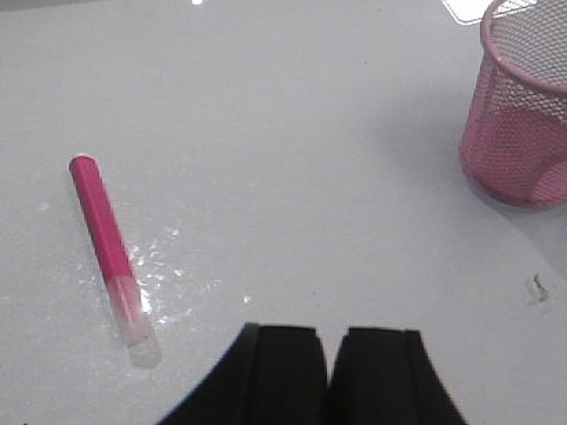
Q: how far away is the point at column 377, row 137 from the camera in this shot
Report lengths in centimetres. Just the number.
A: 43.6
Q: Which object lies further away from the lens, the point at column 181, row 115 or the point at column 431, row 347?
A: point at column 181, row 115
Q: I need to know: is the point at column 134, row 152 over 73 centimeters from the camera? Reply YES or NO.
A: NO
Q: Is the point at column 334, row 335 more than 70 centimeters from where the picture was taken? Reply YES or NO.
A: NO
